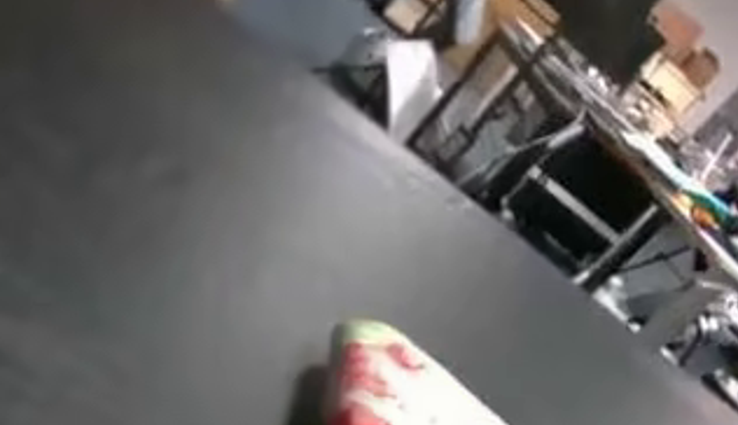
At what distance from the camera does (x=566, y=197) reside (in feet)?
13.43

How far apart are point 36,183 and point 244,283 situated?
0.290 ft

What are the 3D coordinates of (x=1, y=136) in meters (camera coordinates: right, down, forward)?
(-0.136, -0.028, 0.286)

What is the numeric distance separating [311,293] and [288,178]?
0.320 ft

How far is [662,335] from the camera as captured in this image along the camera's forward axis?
72.30 inches

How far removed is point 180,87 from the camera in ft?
1.39

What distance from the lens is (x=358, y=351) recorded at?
27.8cm

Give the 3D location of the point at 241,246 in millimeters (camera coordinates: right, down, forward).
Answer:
(-56, 16, 340)

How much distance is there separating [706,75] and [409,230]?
7116mm

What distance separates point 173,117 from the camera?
38.9 cm

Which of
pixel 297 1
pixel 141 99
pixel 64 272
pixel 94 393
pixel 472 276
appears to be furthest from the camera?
pixel 297 1

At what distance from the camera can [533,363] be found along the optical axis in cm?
45.9

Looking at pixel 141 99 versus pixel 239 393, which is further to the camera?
pixel 141 99

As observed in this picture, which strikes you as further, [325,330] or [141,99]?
[141,99]

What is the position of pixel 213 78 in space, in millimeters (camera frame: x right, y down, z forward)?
(-92, -78, 463)

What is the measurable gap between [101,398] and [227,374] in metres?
0.05

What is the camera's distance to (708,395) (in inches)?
26.12

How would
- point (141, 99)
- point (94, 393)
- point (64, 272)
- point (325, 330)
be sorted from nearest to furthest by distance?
point (94, 393) → point (64, 272) → point (325, 330) → point (141, 99)

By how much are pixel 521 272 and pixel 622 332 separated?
0.427ft

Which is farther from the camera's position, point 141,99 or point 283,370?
point 141,99

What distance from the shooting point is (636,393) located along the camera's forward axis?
0.54 m

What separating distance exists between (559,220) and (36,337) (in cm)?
405.7

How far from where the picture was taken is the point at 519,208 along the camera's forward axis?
13.679ft
